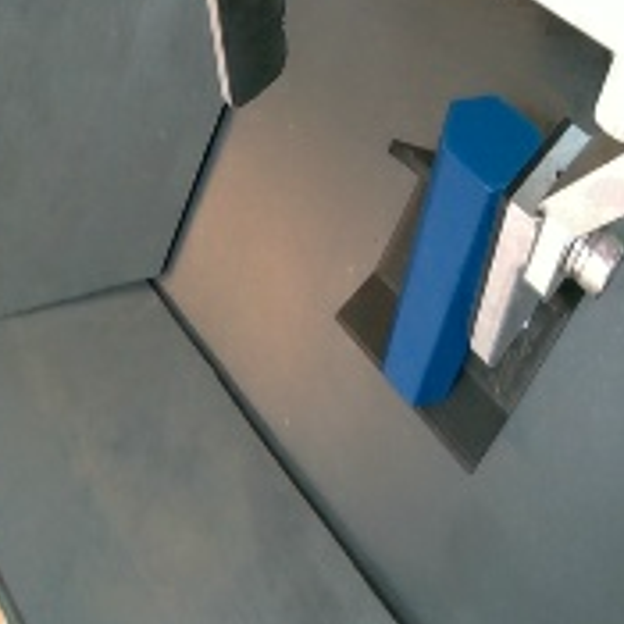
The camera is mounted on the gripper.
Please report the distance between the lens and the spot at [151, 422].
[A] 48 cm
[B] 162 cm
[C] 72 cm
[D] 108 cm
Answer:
A
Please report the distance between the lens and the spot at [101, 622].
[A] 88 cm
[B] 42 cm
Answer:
B
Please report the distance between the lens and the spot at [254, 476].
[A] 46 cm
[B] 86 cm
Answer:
A
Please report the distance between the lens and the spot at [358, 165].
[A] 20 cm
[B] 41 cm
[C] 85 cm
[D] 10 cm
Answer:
B
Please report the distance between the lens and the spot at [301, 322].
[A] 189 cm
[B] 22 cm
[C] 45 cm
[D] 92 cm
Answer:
C
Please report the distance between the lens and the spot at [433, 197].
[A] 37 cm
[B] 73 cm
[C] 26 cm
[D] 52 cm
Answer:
C
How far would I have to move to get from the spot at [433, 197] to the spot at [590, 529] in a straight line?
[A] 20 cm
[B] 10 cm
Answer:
A
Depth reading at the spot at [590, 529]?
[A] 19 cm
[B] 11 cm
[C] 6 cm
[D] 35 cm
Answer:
D
